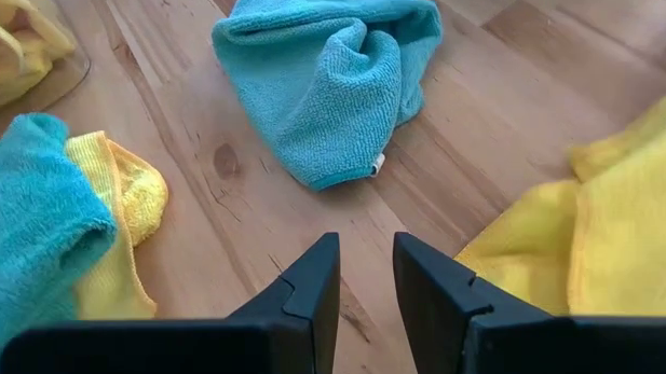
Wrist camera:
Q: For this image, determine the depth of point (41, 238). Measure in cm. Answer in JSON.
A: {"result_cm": 17.5}
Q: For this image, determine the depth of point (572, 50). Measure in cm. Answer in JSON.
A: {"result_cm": 22.0}
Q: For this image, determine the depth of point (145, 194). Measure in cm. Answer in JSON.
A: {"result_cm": 22.7}
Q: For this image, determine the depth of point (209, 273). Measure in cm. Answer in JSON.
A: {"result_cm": 21.1}
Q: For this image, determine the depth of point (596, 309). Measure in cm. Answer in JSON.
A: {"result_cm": 14.5}
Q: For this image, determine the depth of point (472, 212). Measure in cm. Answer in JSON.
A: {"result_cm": 19.1}
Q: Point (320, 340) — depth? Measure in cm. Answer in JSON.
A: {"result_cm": 6.5}
